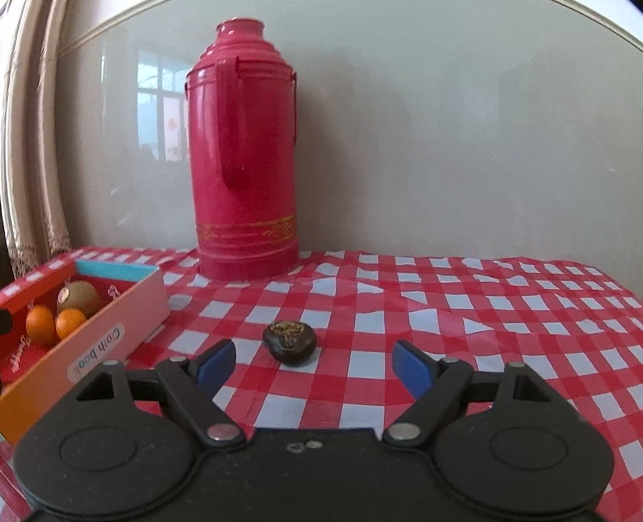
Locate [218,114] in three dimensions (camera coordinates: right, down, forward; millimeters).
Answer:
(-114, -165, 301)

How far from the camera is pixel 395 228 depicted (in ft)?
1.647

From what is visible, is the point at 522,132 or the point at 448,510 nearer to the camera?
the point at 448,510

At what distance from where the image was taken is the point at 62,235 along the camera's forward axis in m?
0.556

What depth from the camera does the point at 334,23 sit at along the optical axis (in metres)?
0.398

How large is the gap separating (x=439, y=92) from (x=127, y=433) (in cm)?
53.5

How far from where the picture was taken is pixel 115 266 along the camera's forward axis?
0.312 metres

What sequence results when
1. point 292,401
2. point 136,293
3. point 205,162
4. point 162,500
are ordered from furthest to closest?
point 205,162, point 136,293, point 292,401, point 162,500

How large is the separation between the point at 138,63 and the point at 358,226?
1.869ft

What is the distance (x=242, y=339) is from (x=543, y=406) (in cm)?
26.4

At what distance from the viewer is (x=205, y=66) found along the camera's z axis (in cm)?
30.7

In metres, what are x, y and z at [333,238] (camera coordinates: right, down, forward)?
(0.021, -0.039, 0.523)

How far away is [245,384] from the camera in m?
0.224

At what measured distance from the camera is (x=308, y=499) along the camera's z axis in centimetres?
3.8

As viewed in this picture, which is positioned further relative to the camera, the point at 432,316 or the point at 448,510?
the point at 432,316

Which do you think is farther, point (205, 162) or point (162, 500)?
point (205, 162)

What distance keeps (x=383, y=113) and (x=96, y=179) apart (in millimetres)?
632

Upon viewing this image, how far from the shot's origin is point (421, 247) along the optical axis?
50.5cm

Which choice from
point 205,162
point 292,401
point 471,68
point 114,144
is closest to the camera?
point 292,401

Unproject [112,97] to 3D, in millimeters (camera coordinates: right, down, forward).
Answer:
(-454, -366, 486)

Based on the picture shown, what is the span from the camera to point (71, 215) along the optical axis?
599 millimetres

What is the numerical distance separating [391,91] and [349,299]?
1.105ft

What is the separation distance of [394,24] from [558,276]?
1.625ft
